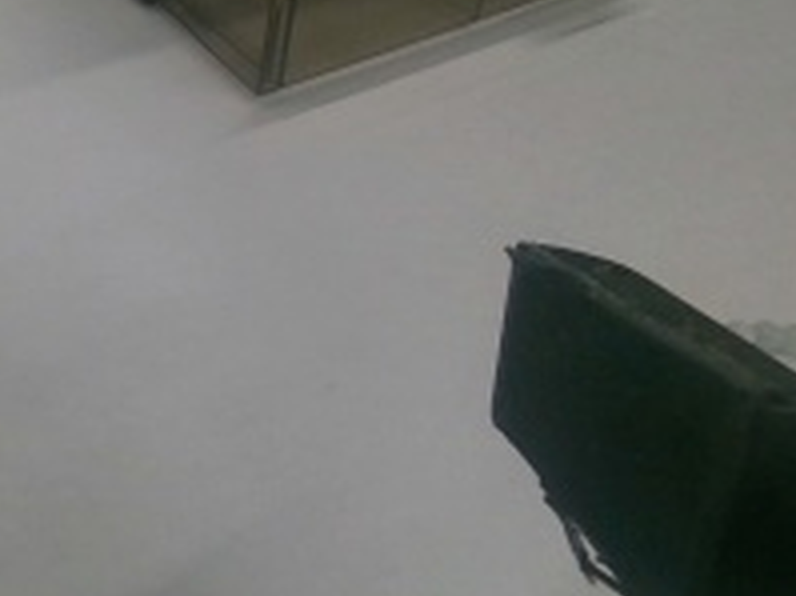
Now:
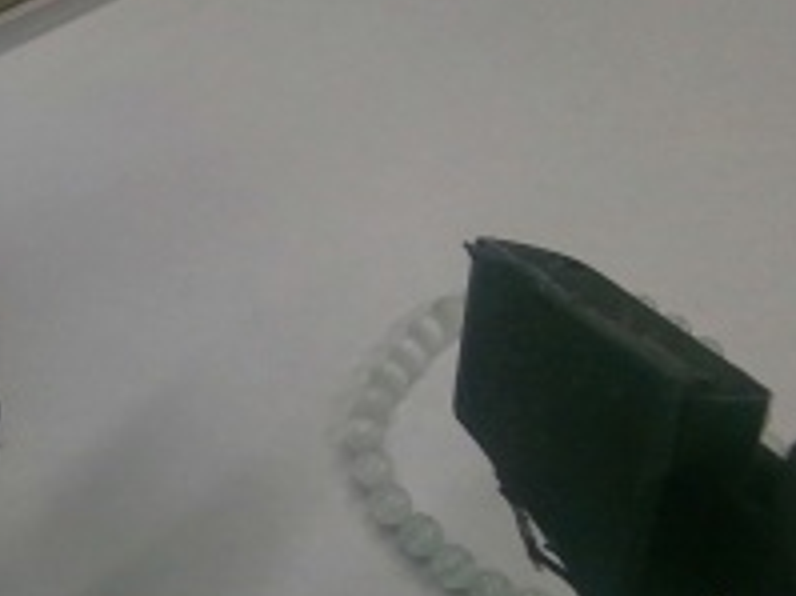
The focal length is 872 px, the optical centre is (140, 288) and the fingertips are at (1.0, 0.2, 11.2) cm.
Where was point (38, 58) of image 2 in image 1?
[331, 118]
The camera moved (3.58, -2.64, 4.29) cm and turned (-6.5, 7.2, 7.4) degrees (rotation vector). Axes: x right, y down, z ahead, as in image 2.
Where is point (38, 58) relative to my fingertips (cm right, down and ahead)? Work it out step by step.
In image 1: (331, 118)
Lens distortion: small
Without the rotation = (331, 118) rotated by (6.5, -7.2, -7.4) degrees = (193, 0)
Shift in x = 193 - 38 = 155 px
Pixels from centre = 193 - 140 = 53 px
Depth = (focal length * move right - pixels from centre * move ahead) / shift = (872 * 3.58 - 53 * 4.29) / 155 = (3121.76 - 227.37) / 155 = 2894.39 / 155 = 18.7 cm
Right of the camera = (x - centre x) * depth / focal length = (38 - 140) * 18.7 / 872 = -2.2 cm
Down from the camera = (y - centre y) * depth / focal length = (58 - 288) * 18.7 / 872 = -4.9 cm
Offset = (right, down, depth) - fingertips = (-2.2, -4.9, 18.7) - (1.0, 0.2, 11.2) = (-3.2, -5.1, 7.5) cm
Between the fingers? no
